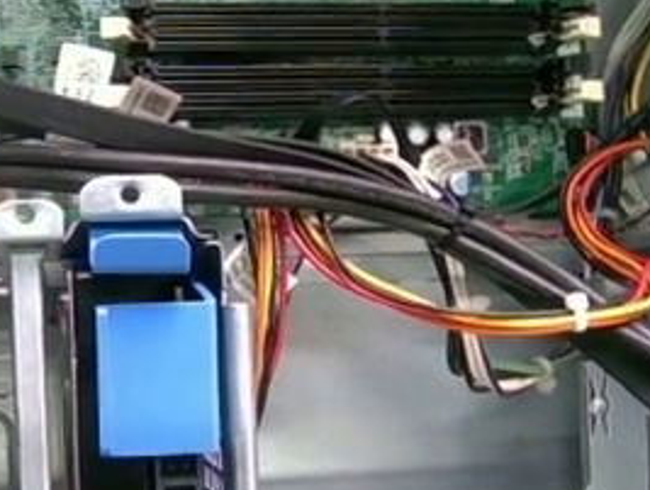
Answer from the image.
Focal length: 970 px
### How far is the disk at pixel (159,374) to the spot at pixel (534,476)? Reply in plain English.
I get 0.223 m.

### Work out how far the disk at pixel (159,374) is from the camera's viewpoint. Reply in plain English.
Approximately 0.162 m.

### Of the spot at pixel (597,425) and the spot at pixel (147,447), which has the smaller depth? Reply in plain English.
Going with the spot at pixel (147,447).

### What distance separates the spot at pixel (534,476) from the camera? Reply in plain English.
It's about 0.351 m away.

### Given the spot at pixel (551,318) and the spot at pixel (427,464), return the one farther from the camera. Reply in plain English.
I'd go with the spot at pixel (427,464).

### Not the pixel distance, the real one: how far is the spot at pixel (597,425) from the spot at pixel (427,464)? Reply in plain English.
It's about 0.068 m.

### Camera distance of the spot at pixel (590,130)? Reply in plain English.
The camera is 0.344 m from the spot at pixel (590,130).

